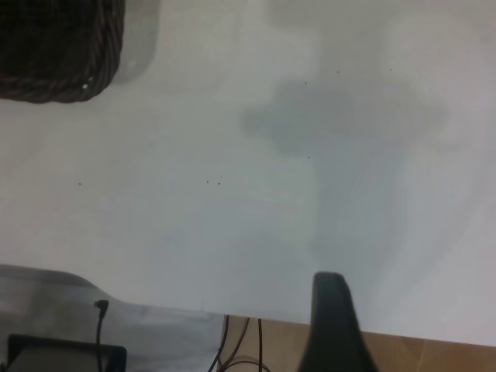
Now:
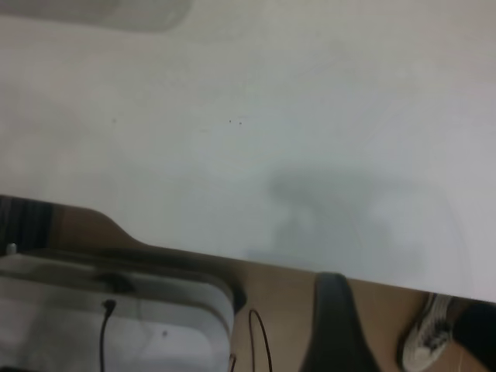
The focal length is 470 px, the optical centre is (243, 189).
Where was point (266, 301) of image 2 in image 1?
hidden
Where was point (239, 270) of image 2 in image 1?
hidden
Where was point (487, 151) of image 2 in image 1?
[487, 204]
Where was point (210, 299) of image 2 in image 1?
hidden
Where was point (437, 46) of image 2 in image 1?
[442, 90]
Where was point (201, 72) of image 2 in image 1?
[170, 127]
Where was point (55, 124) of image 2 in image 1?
[13, 188]
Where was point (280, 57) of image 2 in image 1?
[259, 108]
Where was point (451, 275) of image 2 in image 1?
[436, 322]
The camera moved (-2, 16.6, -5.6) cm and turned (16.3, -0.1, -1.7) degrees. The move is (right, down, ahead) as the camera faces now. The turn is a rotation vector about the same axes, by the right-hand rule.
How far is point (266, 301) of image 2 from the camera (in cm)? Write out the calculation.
Same point in image 1: hidden, so can't triangulate
Estimated depth ~ 132.6 cm
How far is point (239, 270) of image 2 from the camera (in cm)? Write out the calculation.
Same point in image 1: hidden, so can't triangulate
Estimated depth ~ 132.0 cm
